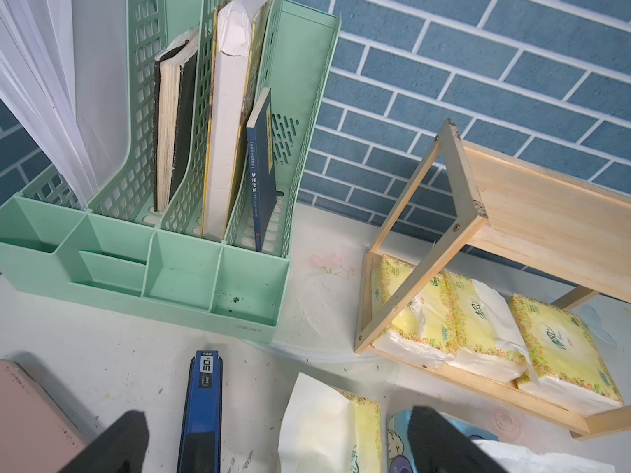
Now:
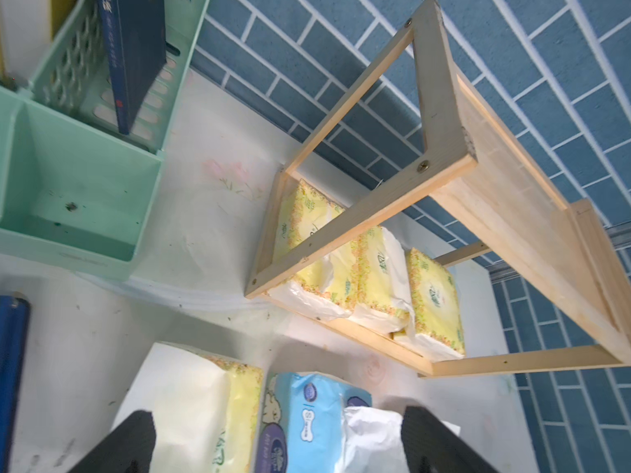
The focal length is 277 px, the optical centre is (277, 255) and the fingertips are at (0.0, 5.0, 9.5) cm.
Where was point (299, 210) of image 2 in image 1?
[386, 277]
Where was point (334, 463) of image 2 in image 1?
out of view
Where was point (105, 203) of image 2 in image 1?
[253, 295]
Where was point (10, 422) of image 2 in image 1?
[220, 430]
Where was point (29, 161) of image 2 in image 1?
[220, 276]
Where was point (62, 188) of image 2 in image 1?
[230, 289]
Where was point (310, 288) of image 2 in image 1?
[408, 336]
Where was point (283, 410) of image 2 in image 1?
[404, 441]
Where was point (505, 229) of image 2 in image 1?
[549, 254]
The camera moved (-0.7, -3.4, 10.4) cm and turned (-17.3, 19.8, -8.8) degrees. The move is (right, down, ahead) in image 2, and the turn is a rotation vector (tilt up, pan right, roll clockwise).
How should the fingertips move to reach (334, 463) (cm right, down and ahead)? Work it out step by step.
In image 1: out of view, so can't triangulate
Depth: about 23.0 cm
Right of the camera: about 4.8 cm
Down from the camera: about 16.1 cm
Offset = (right, down, depth) - fingertips = (4.8, 16.1, 23.0) - (0.0, 5.0, 9.5) = (4.8, 11.1, 13.5) cm
Is that point where the fingertips would close? no
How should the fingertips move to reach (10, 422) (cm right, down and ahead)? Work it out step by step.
In image 1: (220, 430)
Lens distortion: small
Without the rotation = (220, 430) rotated by (17.3, -19.8, 8.8) degrees = (102, 328)
Parallax in y = 328 - 422 = -94 px
Pixels from centre = 328 - 255 = 73 px
Depth = (focal length * move down - pixels from centre * move ahead) / parallax = (277 * (-3.4) - 73 * 10.4) / (-94) = (-941.8 - 759.2) / (-94) = -1701 / (-94) = 18.1 cm
Right of the camera: about -17.5 cm
Down from the camera: about 10.2 cm
Offset = (right, down, depth) - fingertips = (-17.5, 10.2, 18.1) - (0.0, 5.0, 9.5) = (-17.5, 5.2, 8.6) cm
Is that point where the fingertips would close? no
